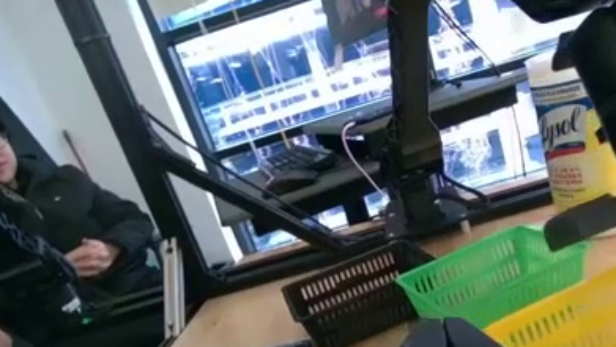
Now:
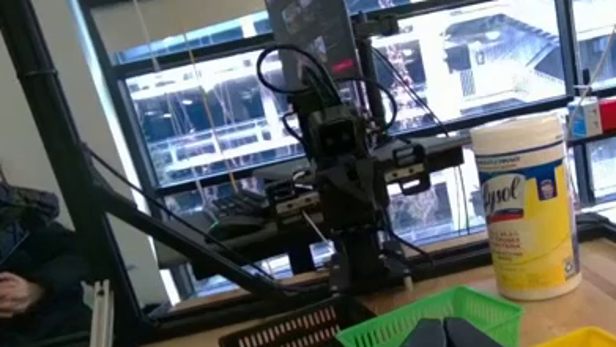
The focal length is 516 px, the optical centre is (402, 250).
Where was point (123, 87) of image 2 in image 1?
[174, 53]
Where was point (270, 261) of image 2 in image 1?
[326, 213]
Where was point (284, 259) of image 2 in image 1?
[339, 211]
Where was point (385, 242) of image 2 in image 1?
[440, 187]
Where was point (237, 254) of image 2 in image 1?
[295, 208]
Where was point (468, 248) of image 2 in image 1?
[527, 188]
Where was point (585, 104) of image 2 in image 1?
out of view
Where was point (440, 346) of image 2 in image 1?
on the gripper
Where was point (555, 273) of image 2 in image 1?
out of view
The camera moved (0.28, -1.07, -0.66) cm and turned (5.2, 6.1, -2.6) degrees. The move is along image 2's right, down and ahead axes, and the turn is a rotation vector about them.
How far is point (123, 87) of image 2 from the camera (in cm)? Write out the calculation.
Same point in image 1: (174, 53)
Lens distortion: small
Without the rotation = (174, 53) rotated by (-5.2, -6.1, 2.6) degrees = (122, 85)
Disparity in y = 85 - 87 = -2 px, too small to triangulate
Depth by eye: about 332.1 cm
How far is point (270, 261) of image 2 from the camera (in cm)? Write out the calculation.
Same point in image 1: (326, 213)
Lens distortion: small
Without the rotation = (326, 213) rotated by (-5.2, -6.1, 2.6) degrees = (270, 255)
Disparity in y = 255 - 261 = -6 px, too small to triangulate
Depth by eye: about 108.0 cm
